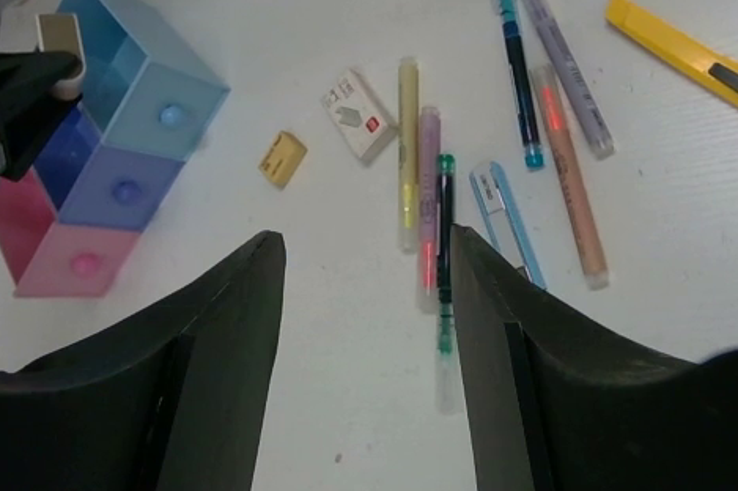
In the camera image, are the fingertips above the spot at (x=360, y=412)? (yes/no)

Yes

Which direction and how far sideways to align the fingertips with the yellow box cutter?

15.7 centimeters right

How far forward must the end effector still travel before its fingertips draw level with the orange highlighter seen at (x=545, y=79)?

16.8 centimeters

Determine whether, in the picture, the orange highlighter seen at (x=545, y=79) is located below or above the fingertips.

Above

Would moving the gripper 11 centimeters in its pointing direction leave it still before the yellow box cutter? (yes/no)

Yes

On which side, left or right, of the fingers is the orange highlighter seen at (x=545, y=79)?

Right

